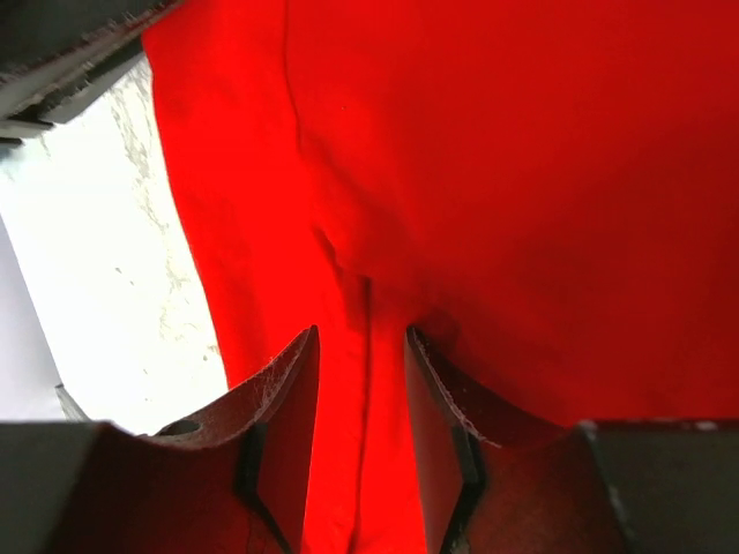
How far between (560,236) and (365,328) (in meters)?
0.075

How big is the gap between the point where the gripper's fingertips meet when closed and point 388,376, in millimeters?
20

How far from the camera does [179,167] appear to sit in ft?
0.584

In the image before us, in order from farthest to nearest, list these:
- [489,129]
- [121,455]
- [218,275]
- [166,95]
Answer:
[218,275], [166,95], [489,129], [121,455]

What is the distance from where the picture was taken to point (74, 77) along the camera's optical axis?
0.154 meters

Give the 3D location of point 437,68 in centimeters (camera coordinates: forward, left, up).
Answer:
(11.0, -1.7, 5.1)

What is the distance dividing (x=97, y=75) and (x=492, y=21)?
0.140m

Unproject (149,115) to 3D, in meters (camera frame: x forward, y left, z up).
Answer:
(0.222, 0.108, 0.080)

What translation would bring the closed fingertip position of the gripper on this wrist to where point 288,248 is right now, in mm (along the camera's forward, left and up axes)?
(21, 28, 32)

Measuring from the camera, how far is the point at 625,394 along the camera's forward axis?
4.28 inches

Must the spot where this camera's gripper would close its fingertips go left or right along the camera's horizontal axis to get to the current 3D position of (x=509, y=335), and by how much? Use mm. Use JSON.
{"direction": "right", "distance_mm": 40}

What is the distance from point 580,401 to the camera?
0.116m

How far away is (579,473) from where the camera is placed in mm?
36

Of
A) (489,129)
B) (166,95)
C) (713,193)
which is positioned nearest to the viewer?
(713,193)

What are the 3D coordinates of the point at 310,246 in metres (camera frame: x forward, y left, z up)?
(0.162, 0.020, 0.011)

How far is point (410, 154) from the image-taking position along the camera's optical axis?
0.121 m

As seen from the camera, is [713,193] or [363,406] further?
[363,406]

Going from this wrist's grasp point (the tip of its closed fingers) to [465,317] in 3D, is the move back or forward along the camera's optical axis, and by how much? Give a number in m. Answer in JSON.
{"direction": "back", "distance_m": 0.021}

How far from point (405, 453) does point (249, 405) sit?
101 millimetres

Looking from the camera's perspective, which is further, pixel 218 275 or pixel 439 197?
pixel 218 275

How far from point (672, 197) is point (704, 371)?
39 mm

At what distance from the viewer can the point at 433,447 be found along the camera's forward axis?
9.0 centimetres

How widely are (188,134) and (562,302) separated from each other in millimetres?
142

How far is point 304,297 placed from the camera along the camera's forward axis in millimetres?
172

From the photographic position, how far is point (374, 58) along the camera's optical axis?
0.119m

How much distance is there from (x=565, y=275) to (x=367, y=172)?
0.200 feet

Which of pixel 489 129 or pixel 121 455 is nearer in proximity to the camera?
pixel 121 455
